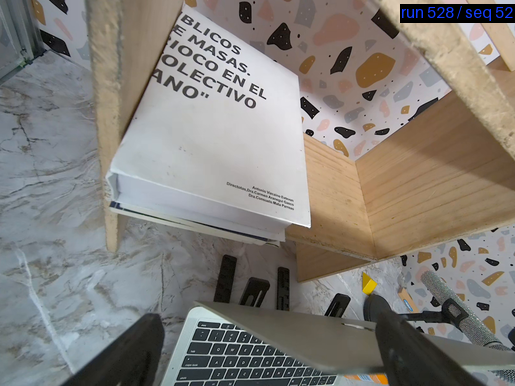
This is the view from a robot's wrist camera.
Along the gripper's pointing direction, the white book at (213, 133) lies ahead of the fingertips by 12.2 cm.
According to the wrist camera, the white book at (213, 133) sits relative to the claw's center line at 5.4 cm up.
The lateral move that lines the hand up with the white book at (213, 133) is 4.8 cm to the left.
